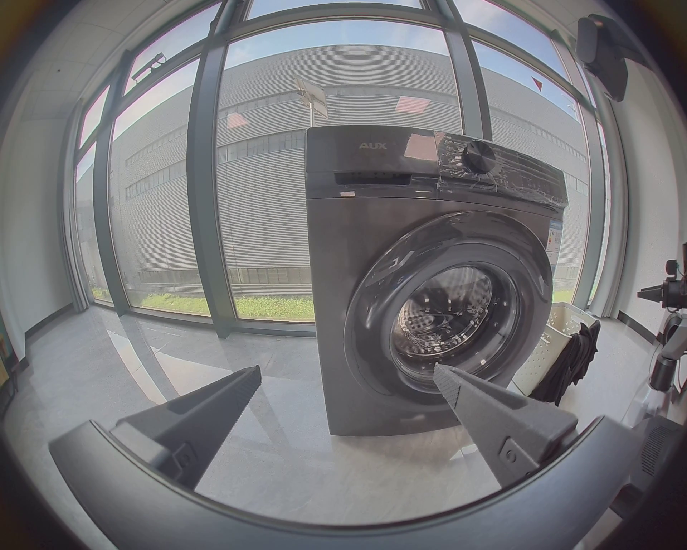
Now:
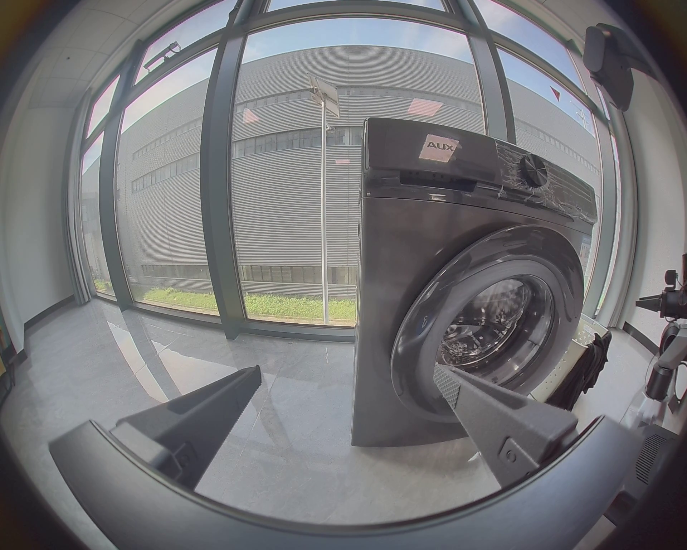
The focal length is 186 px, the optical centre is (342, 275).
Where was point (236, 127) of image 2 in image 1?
[221, 133]
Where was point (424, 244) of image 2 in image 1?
[368, 238]
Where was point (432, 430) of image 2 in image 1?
[408, 421]
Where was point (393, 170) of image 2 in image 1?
[332, 172]
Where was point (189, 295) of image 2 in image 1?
[186, 300]
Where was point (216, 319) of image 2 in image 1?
[209, 320]
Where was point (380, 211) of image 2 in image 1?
[323, 211]
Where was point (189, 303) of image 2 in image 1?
[183, 305]
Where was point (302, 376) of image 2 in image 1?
[288, 371]
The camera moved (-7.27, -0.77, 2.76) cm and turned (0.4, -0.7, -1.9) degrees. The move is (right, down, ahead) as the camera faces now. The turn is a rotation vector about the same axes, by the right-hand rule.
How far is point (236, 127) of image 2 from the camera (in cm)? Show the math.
Match in image 1: (221, 133)
Lens distortion: too large to triangulate
Depth ≈ 73.4 cm
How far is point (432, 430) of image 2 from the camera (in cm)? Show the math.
Match in image 1: (408, 421)
Lens distortion: too large to triangulate
Depth ≈ 39.5 cm
